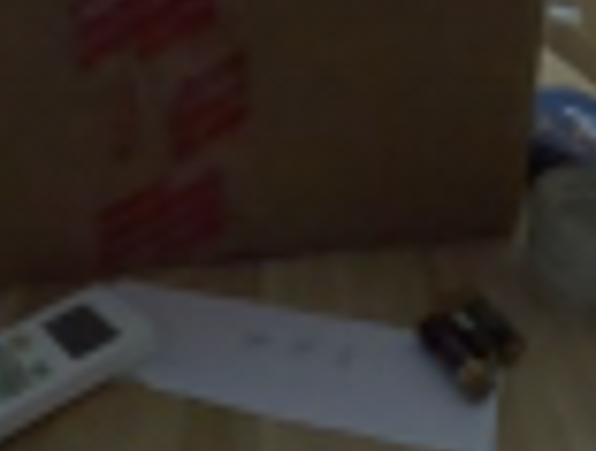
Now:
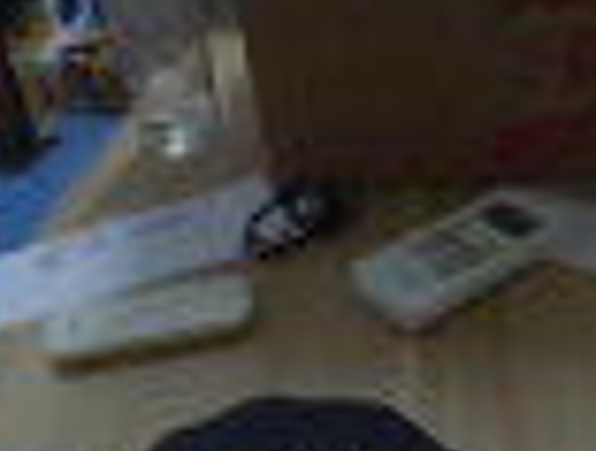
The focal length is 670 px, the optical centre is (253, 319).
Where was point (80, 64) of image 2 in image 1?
out of view
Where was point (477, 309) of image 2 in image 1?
out of view
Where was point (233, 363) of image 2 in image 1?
out of view
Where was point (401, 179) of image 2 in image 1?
out of view
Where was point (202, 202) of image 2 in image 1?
out of view
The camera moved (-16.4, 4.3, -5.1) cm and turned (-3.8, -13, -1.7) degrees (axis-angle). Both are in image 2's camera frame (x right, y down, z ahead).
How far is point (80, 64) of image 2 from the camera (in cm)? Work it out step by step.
Same point in image 1: out of view, so can't triangulate
Estimated depth ≈ 250.2 cm
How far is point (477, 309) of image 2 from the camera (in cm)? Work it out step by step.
Same point in image 1: out of view, so can't triangulate
Estimated depth ≈ 35.2 cm
